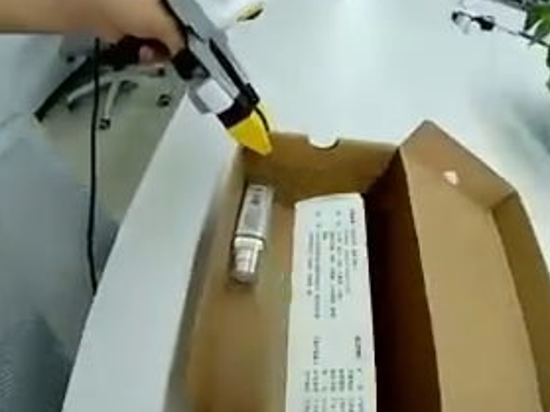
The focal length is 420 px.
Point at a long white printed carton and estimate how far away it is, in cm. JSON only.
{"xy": [332, 351], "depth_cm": 13.1}
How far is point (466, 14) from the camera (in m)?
0.970
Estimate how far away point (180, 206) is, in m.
0.425
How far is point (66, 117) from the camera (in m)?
1.737
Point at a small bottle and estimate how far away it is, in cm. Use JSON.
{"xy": [251, 229], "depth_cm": 37.7}
